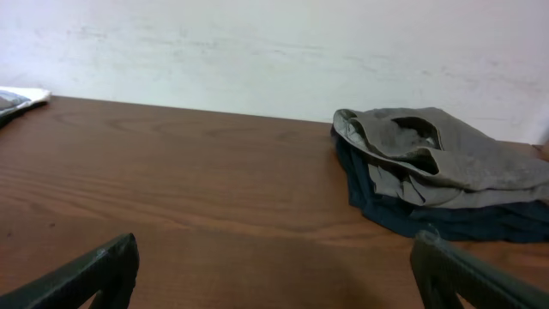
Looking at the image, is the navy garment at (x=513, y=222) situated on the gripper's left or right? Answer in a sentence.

Relative to my fingers, the navy garment at (x=513, y=222) is on my right.

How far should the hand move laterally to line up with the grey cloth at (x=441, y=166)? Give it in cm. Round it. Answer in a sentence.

Compared with the fingertips, the grey cloth at (x=441, y=166) sits off to the side by 19 centimetres to the right.

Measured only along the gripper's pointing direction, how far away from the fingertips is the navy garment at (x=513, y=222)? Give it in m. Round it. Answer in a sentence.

To be level with the navy garment at (x=513, y=222), the gripper must still advance 0.21 metres.

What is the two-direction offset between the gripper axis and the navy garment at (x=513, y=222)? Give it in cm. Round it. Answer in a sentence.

To line the gripper up with the navy garment at (x=513, y=222) in its own frame, it should move 30 centimetres to the right and 15 centimetres down.

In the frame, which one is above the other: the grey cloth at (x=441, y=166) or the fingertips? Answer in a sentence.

The grey cloth at (x=441, y=166) appears above the fingertips in the frame.

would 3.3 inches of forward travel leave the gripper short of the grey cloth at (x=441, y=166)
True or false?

True

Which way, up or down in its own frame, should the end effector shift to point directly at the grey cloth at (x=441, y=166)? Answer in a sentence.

For pointing at the grey cloth at (x=441, y=166), the required vertical shift in the tool frame is down.

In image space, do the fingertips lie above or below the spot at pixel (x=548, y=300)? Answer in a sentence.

The fingertips appear above the spot at pixel (x=548, y=300) in the photo.

